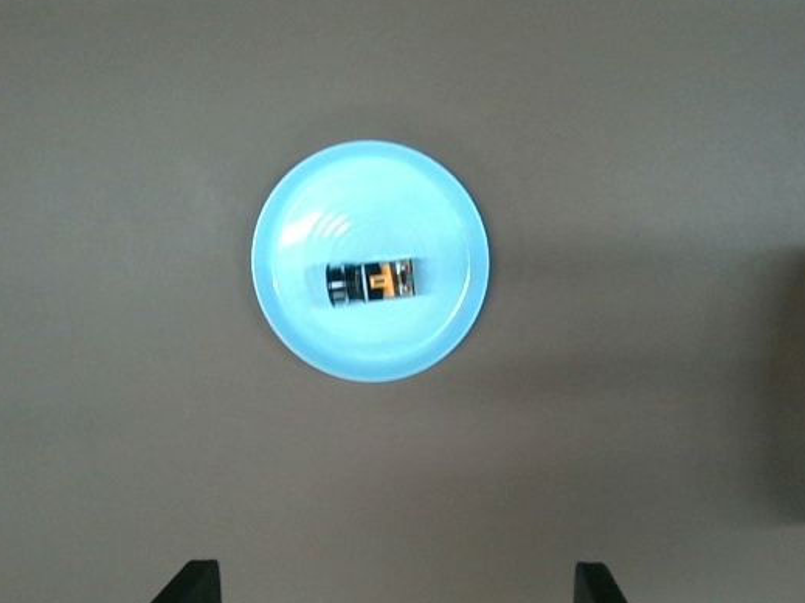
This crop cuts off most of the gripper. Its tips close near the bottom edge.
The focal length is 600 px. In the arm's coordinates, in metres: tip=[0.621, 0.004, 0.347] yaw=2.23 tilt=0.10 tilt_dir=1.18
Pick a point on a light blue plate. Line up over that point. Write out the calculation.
Light blue plate: pixel (363, 202)
Where the gripper would land: (402, 373)
Offset right in the picture: about -0.027 m
Offset up in the picture: about 0.136 m
Picture right, in the arm's axes = (cos(yaw), sin(yaw)) = (cos(2.23), sin(2.23)) = (-0.612, 0.790)
Picture up, in the arm's axes = (-sin(yaw), cos(yaw)) = (-0.790, -0.612)
Move = offset right * picture right + offset up * picture up = -0.027 * (-0.612, 0.790) + 0.136 * (-0.790, -0.612) = (-0.091, -0.105) m
Goal = tip + move = (0.621, 0.004) + (-0.091, -0.105) = (0.530, -0.101) m
Length of the move = sqrt((-0.091)^2 + (-0.105)^2) = 0.139 m
Lined up to begin with (within 0.02 m)? 0.139 >= 0.02, so no
